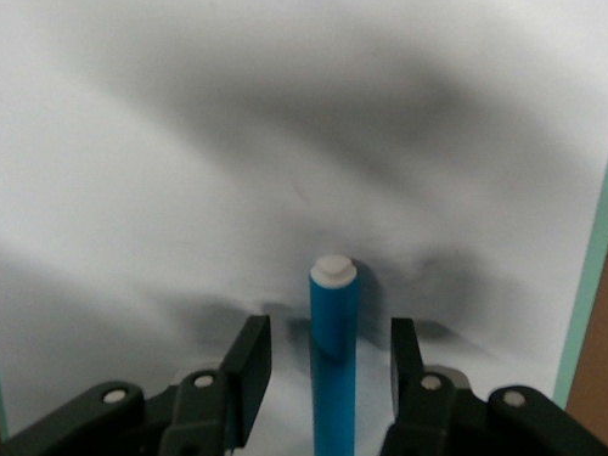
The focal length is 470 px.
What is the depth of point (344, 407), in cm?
16.3
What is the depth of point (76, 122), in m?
0.150
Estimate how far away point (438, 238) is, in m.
0.157
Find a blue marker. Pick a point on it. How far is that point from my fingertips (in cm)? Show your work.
Where the fingertips would meet: pixel (333, 346), depth ≈ 16.4 cm
Blue marker: pixel (332, 275), depth ≈ 15.0 cm
Forward = object depth - fingertip depth = 15.0 - 16.4 = -1.4 cm
Right of the fingertips ≈ 0.1 cm
Down from the fingertips ≈ -2.8 cm
Straight-line distance = √(forward² + right² + down²) = √((-1.4)² + 0.1² + (-2.8)²) = 3.1 cm
